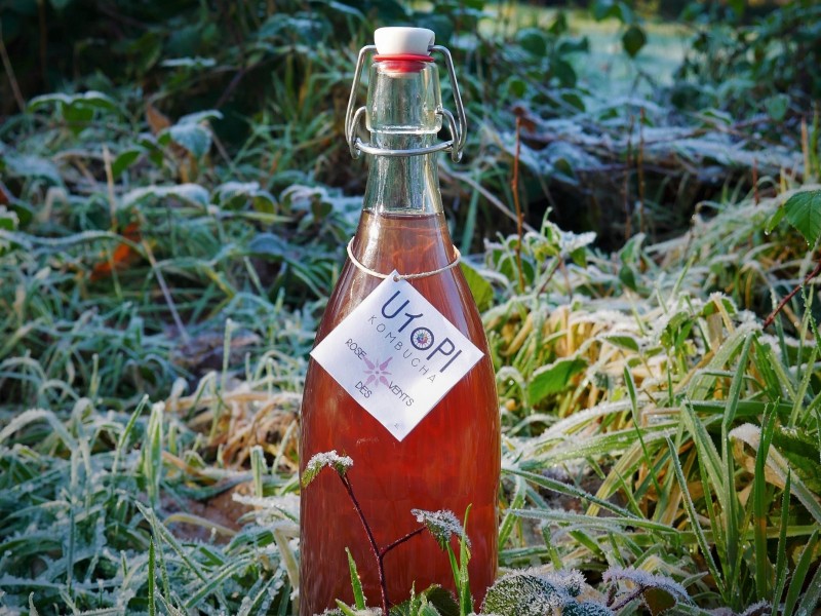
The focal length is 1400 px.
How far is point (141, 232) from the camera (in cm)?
117.8
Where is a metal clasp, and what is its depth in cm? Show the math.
Location: (445, 114)
Endpoints: (345, 113), (467, 120)
Span in pixels = sqrt((467 - 345)^2 + (120 - 113)^2) = 122 px
True span ≈ 5.3 cm
Depth = focal length * true span / span in pixels = 1400 * 5.3 / 122 = 60.8 cm
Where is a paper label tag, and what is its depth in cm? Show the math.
Location: (397, 356)
Endpoints: (334, 330), (457, 381)
Span in pixels = sqrt((457 - 334)^2 + (381 - 330)^2) = 133 px
True span ≈ 5.6 cm
Depth = focal length * true span / span in pixels = 1400 * 5.6 / 133 = 58.9 cm
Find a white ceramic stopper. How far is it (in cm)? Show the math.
Location: (403, 40)
Endpoints: (374, 41), (433, 39)
Span in pixels = sqrt((433 - 374)^2 + (41 - 39)^2) = 59 px
True span ≈ 2.4 cm
Depth = focal length * true span / span in pixels = 1400 * 2.4 / 59 = 56.9 cm
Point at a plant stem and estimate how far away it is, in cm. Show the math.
Location: (516, 198)
Endpoints: (516, 116), (522, 291)
Span in pixels = sqrt((522 - 516)^2 + (291 - 116)^2) = 175 px
True span ≈ 10.7 cm
Depth = focal length * true span / span in pixels = 1400 * 10.7 / 175 = 85.6 cm
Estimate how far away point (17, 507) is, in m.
0.78
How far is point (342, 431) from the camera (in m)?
0.60
